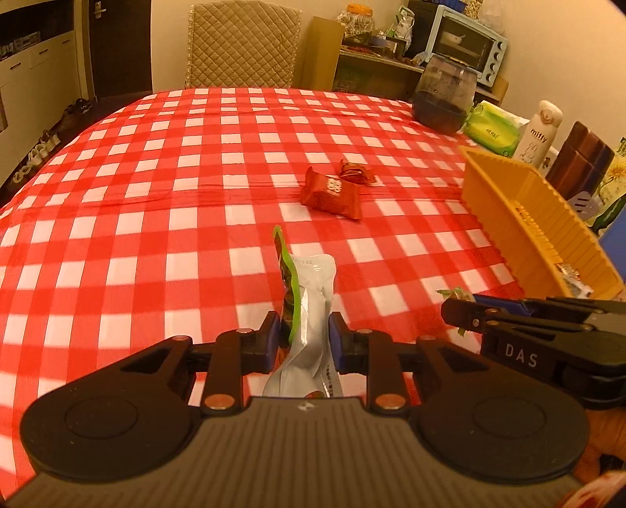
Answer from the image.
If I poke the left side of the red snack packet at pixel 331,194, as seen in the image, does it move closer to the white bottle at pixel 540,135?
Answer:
Yes
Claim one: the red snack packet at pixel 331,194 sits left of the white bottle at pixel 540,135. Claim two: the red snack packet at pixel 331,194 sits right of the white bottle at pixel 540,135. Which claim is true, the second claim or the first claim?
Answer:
The first claim
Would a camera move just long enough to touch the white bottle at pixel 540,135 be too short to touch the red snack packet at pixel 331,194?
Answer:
No
